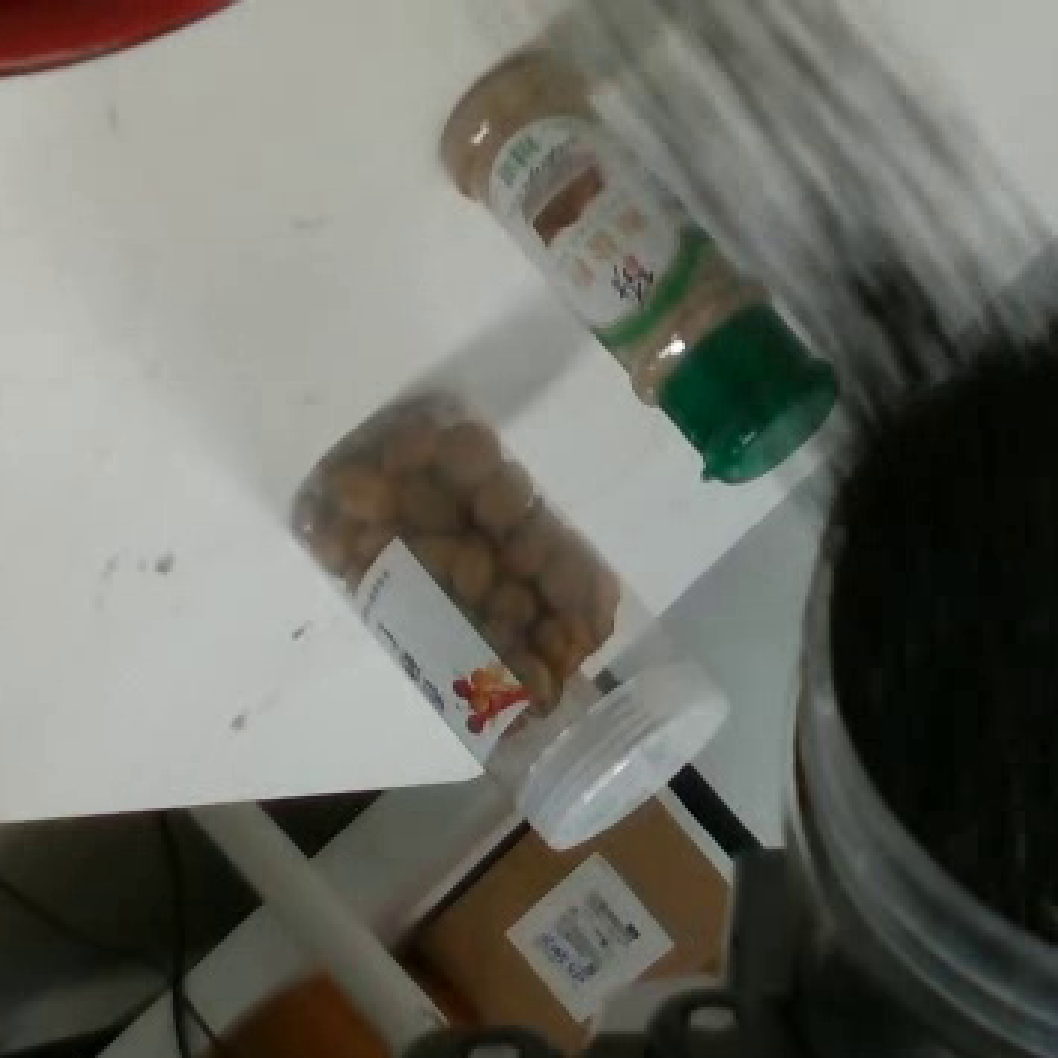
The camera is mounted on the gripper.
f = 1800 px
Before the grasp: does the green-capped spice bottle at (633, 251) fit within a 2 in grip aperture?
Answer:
Yes
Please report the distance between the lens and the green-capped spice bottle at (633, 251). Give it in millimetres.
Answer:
391 mm
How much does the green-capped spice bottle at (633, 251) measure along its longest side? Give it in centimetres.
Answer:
11 cm
